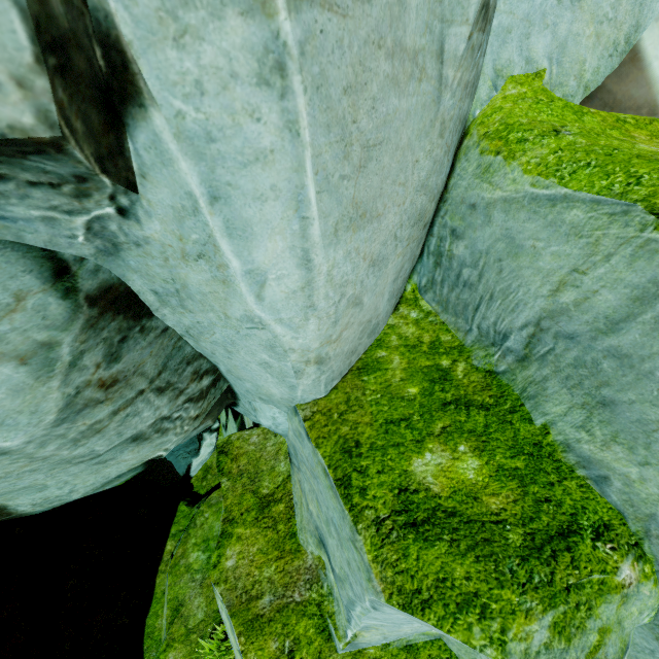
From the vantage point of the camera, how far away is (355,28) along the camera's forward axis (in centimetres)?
78

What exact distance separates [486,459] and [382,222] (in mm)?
981

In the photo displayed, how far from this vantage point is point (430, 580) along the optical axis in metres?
1.07

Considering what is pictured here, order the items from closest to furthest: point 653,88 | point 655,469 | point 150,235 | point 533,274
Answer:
1. point 150,235
2. point 655,469
3. point 533,274
4. point 653,88

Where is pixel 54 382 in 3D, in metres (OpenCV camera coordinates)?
(-0.80, 0.15, 0.96)

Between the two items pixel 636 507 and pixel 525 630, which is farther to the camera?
pixel 636 507

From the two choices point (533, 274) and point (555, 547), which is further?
point (533, 274)

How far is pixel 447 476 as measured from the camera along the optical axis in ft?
4.12

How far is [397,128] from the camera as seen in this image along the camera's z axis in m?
1.05

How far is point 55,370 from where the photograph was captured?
3.13 feet

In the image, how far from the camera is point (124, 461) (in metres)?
1.46

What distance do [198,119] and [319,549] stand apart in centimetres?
211

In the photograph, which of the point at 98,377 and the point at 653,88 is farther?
the point at 653,88

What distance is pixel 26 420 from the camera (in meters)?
0.95

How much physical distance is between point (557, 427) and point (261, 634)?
6.22 feet

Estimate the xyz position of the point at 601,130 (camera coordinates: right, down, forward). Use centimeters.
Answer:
(111, -81, 134)

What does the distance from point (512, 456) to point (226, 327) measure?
1.19m

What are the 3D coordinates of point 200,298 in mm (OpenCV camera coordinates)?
(-438, -106, 1116)

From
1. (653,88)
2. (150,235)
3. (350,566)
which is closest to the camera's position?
(150,235)

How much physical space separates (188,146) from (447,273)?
4.33 ft

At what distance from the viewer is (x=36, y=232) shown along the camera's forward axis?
2.81ft

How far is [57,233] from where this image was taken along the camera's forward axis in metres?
0.88

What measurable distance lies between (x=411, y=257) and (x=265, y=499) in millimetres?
1928
